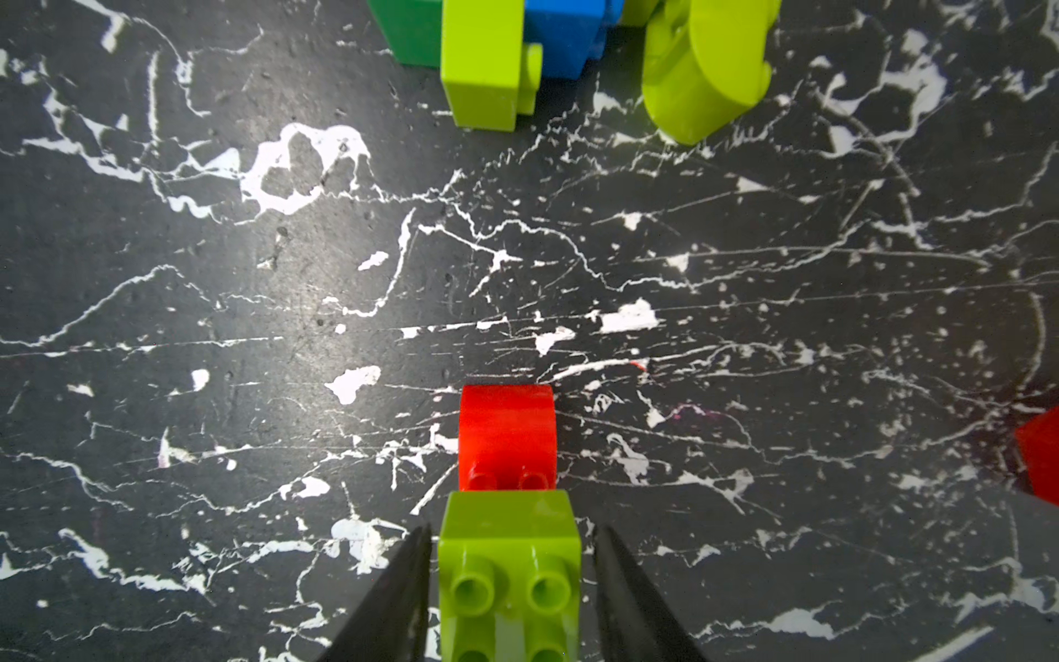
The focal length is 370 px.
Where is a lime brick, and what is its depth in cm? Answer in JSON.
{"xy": [509, 551], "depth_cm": 7.9}
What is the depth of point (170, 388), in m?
0.13
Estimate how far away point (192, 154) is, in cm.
12.0
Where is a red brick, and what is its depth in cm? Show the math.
Location: (507, 437)
Endpoints: (458, 438), (557, 436)
Apparent size = √((557 - 458)² + (438 - 436)²) = 99 px
Physical size ≈ 3.0 cm
Depth = focal length × physical size / apparent size = 370 × 3.0 / 99 = 11.2 cm
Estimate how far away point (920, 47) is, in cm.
12.0
